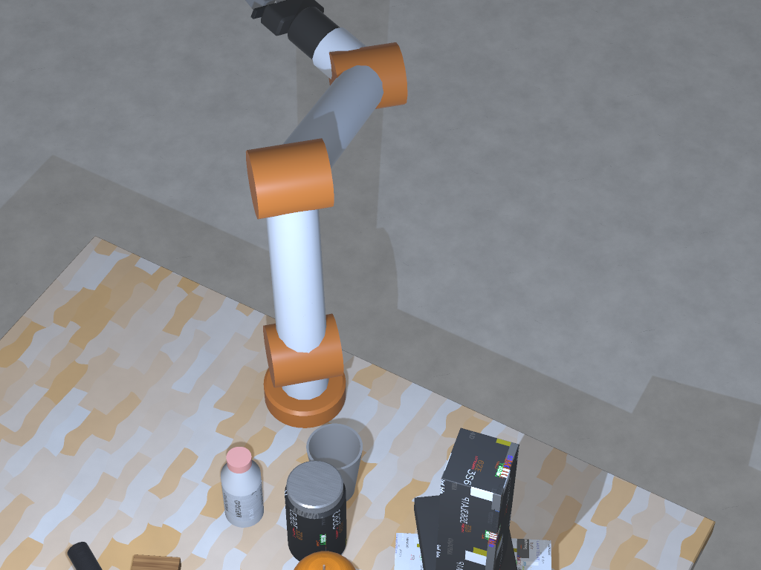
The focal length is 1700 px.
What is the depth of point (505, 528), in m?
1.943
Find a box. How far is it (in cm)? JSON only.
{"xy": [475, 502], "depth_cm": 183.3}
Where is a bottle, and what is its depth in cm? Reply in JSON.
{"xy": [241, 488], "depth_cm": 204.1}
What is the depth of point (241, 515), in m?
2.084
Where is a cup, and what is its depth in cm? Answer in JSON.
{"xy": [337, 451], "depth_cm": 212.6}
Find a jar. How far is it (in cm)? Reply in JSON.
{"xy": [315, 509], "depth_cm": 197.2}
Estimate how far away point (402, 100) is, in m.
2.192
